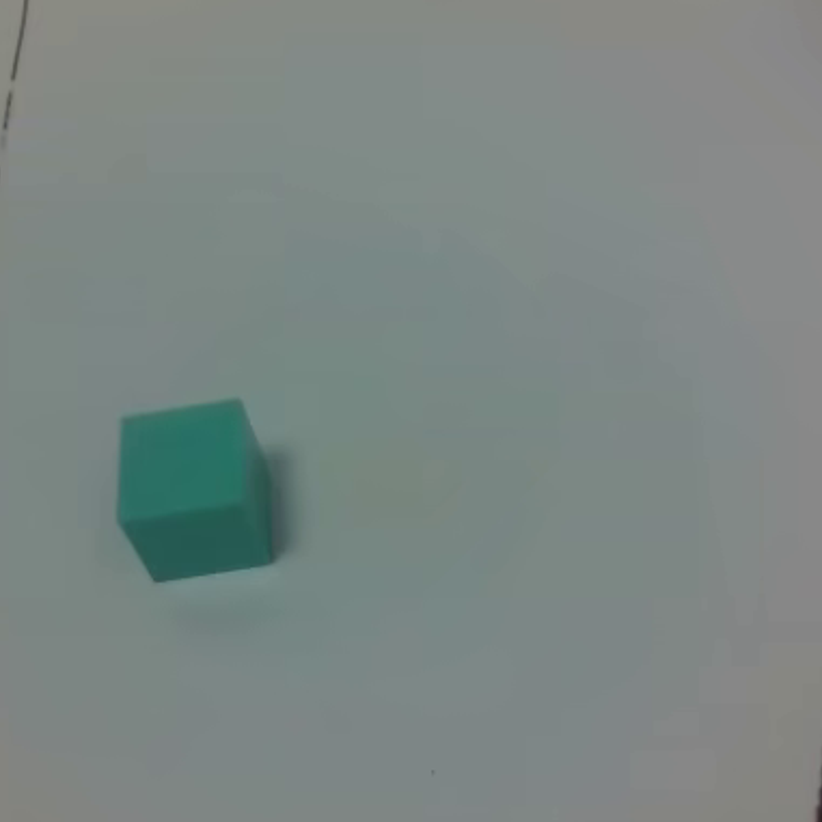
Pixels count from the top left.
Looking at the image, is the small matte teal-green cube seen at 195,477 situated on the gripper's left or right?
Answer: Left.
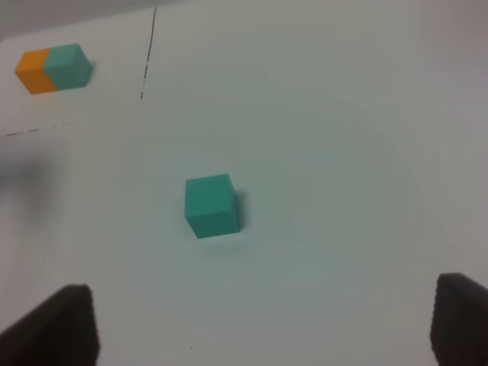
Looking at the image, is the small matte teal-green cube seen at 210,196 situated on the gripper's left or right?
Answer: Left.
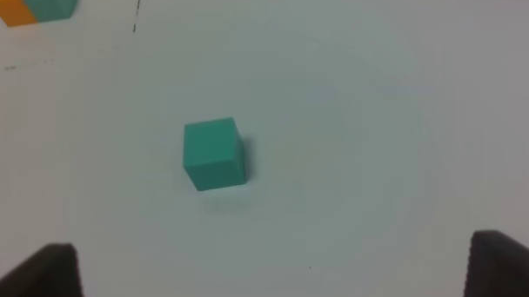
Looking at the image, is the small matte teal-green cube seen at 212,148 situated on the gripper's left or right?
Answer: Left.
